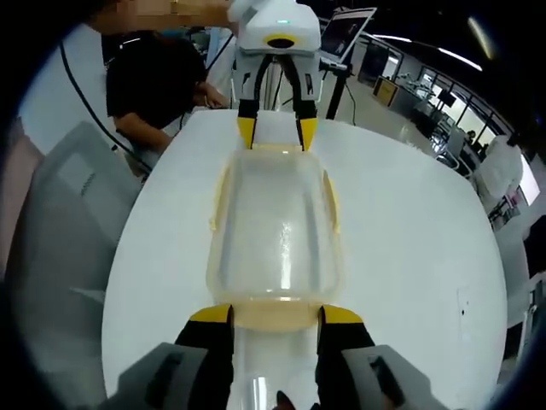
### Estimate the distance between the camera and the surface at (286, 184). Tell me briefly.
Somewhere near 202 millimetres.

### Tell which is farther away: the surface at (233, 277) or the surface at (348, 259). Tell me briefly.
The surface at (348, 259) is further.

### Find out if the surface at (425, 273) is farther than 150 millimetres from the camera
Yes

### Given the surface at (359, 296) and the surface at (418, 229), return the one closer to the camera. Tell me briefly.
Closer: the surface at (359, 296)

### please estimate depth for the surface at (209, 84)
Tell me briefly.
Close to 702 millimetres.

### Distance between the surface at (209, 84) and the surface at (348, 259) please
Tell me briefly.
About 998 millimetres, straight-line.

